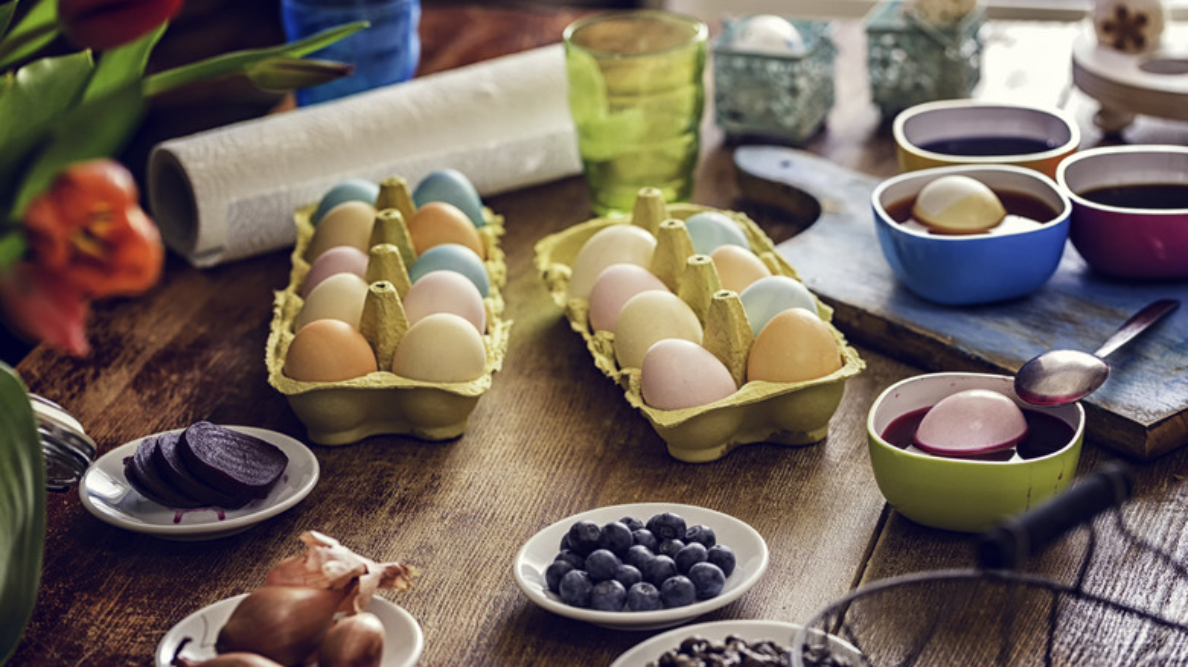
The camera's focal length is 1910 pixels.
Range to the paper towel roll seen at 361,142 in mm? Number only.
1210
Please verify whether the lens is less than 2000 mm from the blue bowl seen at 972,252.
Yes.
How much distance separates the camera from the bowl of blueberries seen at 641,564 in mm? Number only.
816
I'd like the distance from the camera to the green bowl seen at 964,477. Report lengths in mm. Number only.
832
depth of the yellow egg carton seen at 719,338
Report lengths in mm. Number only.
931
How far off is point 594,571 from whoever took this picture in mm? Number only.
812
